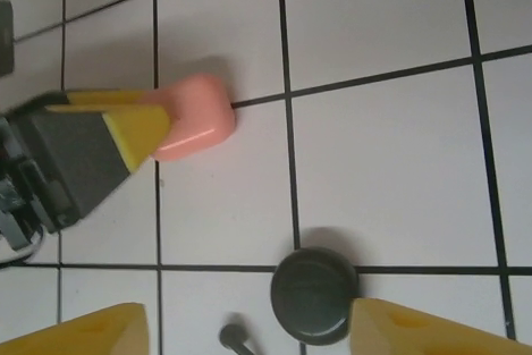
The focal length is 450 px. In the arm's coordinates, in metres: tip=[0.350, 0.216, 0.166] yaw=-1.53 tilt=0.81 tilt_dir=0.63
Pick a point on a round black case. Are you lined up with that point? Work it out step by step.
Round black case: at (314, 294)
Spot straight below the gripper: (403, 274)
Gap right in the image ≈ -0.040 m
Gap up in the image ≈ -0.009 m
Image right, in the arm's axes = (cos(yaw), sin(yaw)) = (cos(-1.53), sin(-1.53)) = (0.041, -0.999)
Image up, in the arm's axes = (-sin(yaw), cos(yaw)) = (0.999, 0.041)
Move = gap right × image right + gap up × image up = -0.040 × (0.041, -0.999) + (-0.009) × (0.999, 0.041) = (-0.011, 0.040) m
New position = tip + move = (0.350, 0.216) + (-0.011, 0.040) = (0.339, 0.256) m
Distance to move = √((-0.011)² + 0.040²) = 0.041 m
Lined up (within 0.02 m)? 0.041 ≥ 0.02, so no
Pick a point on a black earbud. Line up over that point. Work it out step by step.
Black earbud: at (243, 346)
Spot straight below the gripper: (403, 274)
Gap right in the image ≈ -0.089 m
Gap up in the image ≈ -0.040 m
Image right, in the arm's axes = (cos(yaw), sin(yaw)) = (cos(-1.53), sin(-1.53)) = (0.041, -0.999)
Image up, in the arm's axes = (-sin(yaw), cos(yaw)) = (0.999, 0.041)
Move = gap right × image right + gap up × image up = -0.089 × (0.041, -0.999) + (-0.040) × (0.999, 0.041) = (-0.044, 0.087) m
New position = tip + move = (0.350, 0.216) + (-0.044, 0.087) = (0.306, 0.303) m
Distance to move = √((-0.044)² + 0.087²) = 0.097 m
Lined up already (within 0.02 m)? 0.097 ≥ 0.02, so no
